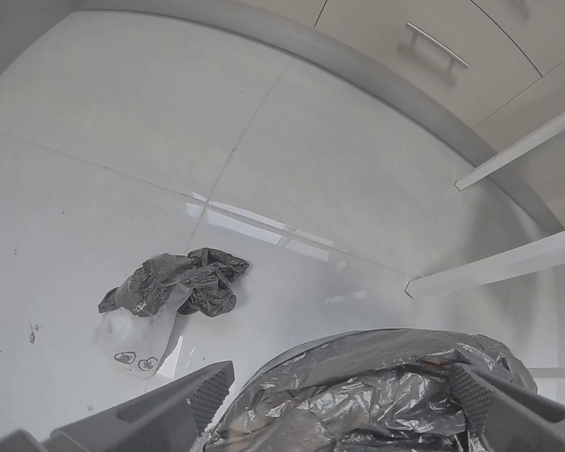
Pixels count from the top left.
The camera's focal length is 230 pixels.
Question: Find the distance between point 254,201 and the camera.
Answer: About 369 millimetres

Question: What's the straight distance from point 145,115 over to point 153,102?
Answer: About 34 millimetres

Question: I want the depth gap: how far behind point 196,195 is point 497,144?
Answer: About 98 millimetres

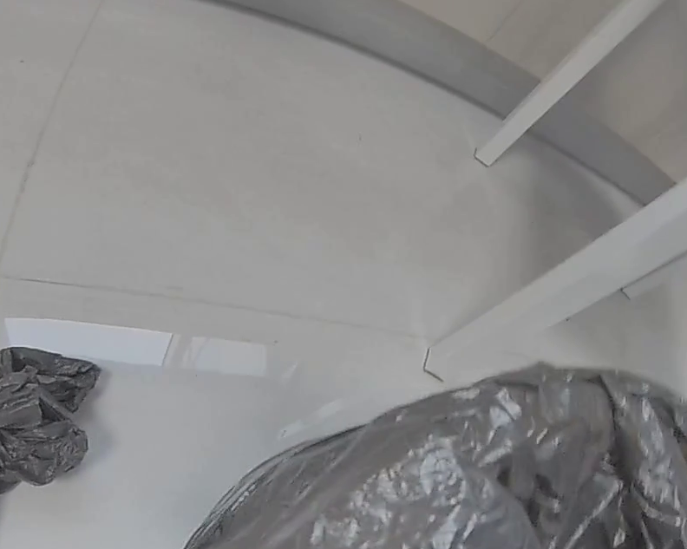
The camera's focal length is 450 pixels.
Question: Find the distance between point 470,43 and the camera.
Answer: About 616 millimetres

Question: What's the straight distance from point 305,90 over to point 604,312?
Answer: About 518 millimetres

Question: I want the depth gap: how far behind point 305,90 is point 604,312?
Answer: About 98 millimetres

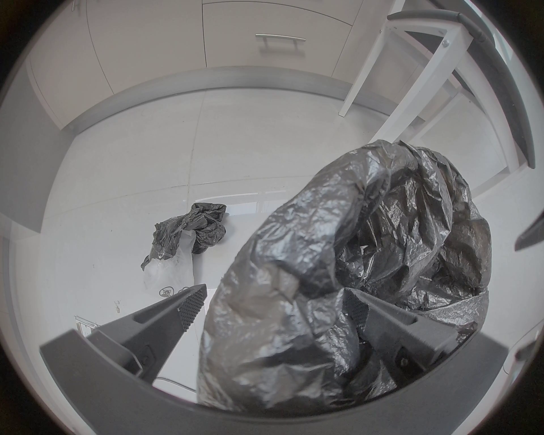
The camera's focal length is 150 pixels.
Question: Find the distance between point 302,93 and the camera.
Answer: About 510 millimetres

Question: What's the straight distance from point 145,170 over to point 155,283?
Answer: About 298 millimetres

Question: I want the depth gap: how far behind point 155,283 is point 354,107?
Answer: About 380 millimetres

